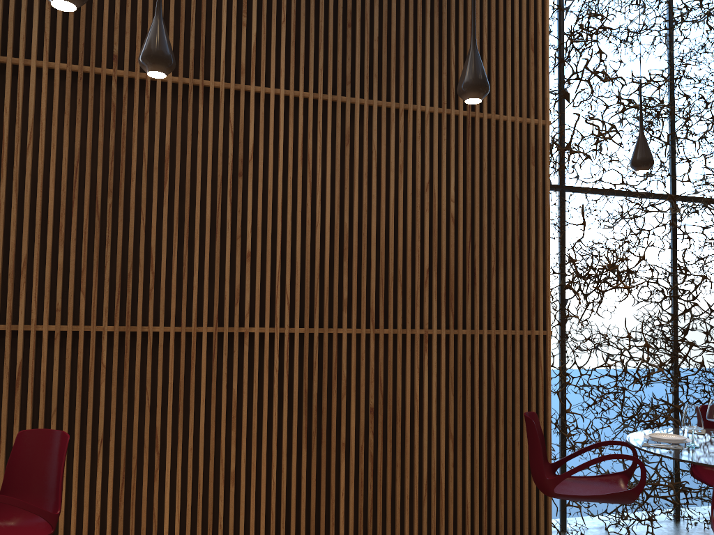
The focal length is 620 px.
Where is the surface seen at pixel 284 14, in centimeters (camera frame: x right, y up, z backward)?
(-59, 219, -501)

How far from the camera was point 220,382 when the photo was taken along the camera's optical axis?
15.6 feet

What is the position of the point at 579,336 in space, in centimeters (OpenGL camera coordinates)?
(222, -52, -615)

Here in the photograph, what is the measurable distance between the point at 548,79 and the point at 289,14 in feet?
7.90

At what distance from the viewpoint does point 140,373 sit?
15.1 ft

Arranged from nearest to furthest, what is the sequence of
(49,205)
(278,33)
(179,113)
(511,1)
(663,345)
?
(49,205), (179,113), (278,33), (511,1), (663,345)

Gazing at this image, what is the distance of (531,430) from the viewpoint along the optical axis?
482 centimetres

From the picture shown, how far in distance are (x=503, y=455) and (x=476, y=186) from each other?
2345 mm

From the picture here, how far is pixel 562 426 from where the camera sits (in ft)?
19.7

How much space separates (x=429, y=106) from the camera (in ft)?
17.7

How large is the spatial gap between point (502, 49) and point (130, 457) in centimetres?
462

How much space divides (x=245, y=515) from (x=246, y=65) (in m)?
3.55

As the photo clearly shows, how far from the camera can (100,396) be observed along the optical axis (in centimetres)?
447

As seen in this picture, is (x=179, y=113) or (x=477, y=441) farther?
(x=477, y=441)

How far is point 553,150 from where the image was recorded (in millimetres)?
6194

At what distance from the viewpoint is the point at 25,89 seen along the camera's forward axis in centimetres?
450

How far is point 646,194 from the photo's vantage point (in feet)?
21.0

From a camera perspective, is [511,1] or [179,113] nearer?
[179,113]

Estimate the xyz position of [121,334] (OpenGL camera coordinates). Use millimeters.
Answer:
(-1745, -376, -4583)

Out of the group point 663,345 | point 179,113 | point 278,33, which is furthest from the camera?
point 663,345

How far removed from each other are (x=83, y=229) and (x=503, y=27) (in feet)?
13.2

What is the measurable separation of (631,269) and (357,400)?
331 centimetres

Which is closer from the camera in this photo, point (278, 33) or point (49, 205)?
point (49, 205)
